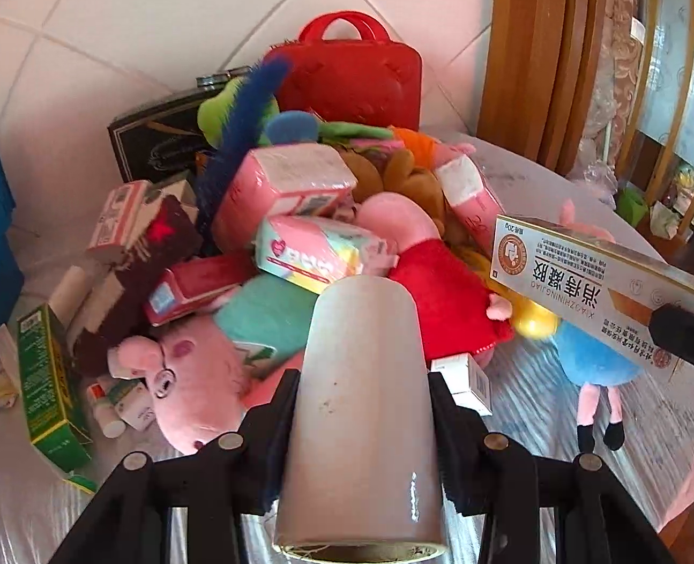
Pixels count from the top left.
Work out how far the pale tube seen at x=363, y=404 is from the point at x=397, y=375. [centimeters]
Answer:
1.6 centimeters
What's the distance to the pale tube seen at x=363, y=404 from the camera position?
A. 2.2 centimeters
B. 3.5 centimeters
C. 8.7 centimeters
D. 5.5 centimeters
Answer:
C
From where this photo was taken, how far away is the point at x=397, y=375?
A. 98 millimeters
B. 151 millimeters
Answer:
A
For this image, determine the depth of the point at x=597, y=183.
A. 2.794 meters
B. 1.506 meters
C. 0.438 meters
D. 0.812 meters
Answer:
D
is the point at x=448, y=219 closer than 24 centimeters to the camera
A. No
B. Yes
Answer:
A
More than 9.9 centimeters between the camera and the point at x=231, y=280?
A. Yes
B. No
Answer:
A
